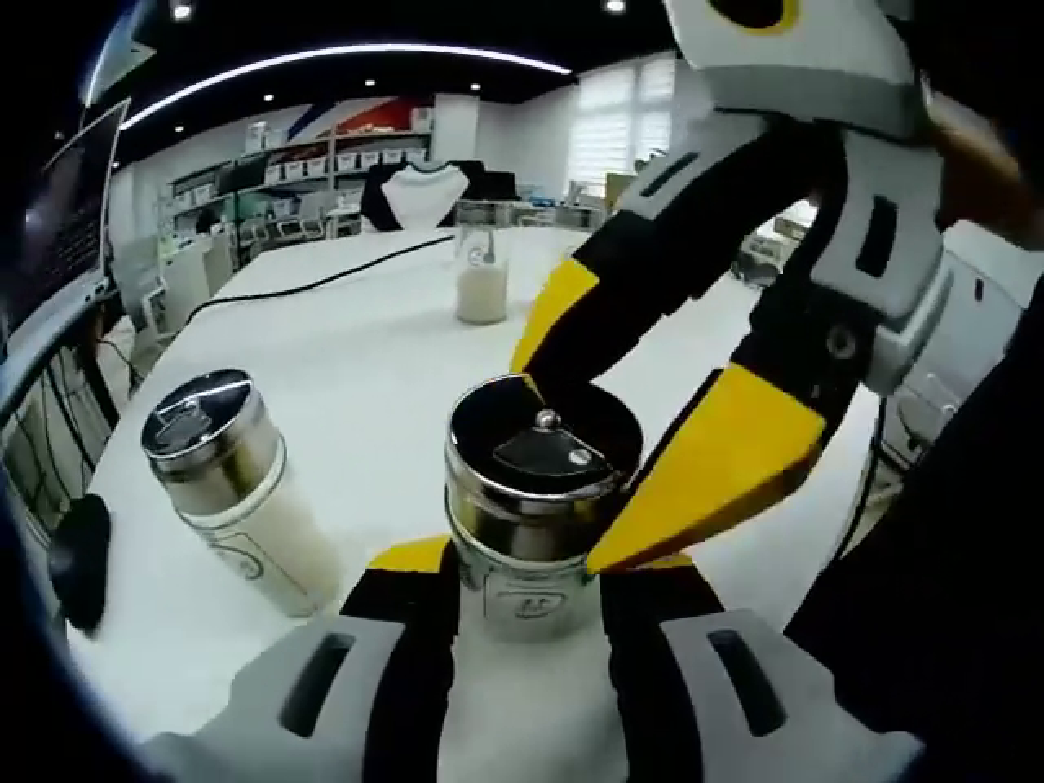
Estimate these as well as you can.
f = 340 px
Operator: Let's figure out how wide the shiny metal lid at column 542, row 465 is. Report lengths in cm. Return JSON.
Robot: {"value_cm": 3.6}
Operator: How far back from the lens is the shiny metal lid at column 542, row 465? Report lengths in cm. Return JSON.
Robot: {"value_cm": 6.5}
